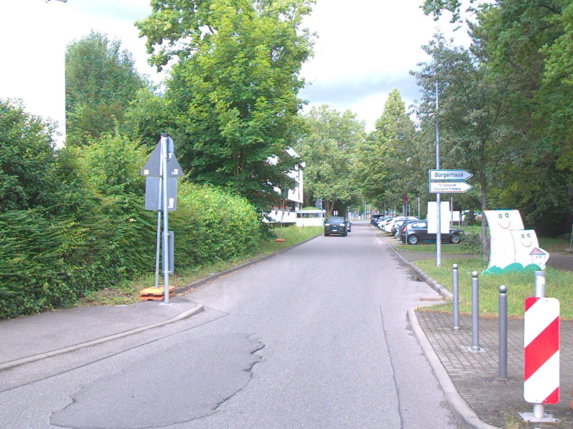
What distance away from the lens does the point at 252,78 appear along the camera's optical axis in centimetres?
2917

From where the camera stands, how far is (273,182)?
96.2 ft

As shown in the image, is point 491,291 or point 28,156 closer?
point 28,156

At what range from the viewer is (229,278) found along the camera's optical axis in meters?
17.8

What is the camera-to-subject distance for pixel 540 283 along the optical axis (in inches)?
590

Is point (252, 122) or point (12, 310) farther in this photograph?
point (252, 122)

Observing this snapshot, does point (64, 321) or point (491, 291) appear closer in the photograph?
point (64, 321)

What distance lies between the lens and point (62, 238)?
10.9 meters

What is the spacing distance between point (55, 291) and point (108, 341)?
8.93 ft

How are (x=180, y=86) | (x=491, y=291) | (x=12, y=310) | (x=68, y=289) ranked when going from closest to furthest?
(x=12, y=310) → (x=68, y=289) → (x=491, y=291) → (x=180, y=86)

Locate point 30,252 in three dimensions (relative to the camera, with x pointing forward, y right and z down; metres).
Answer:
(10.18, -3.96, 0.56)

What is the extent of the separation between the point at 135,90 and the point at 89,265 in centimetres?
2410

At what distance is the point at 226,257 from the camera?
67.5ft

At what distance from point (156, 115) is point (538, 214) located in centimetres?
2485

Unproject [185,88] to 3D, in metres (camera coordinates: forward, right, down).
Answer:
(29.42, -4.53, -5.45)

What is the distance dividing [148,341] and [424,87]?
15.6 m

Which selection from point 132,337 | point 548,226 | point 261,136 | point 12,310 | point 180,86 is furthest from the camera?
point 548,226

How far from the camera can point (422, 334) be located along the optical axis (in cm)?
895

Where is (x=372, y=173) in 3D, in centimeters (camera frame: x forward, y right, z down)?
(6020, 811, -369)

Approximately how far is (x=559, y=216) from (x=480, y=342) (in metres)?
36.3

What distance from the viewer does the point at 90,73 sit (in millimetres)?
32263

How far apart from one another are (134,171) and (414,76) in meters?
12.7

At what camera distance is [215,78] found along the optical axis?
26.9 meters
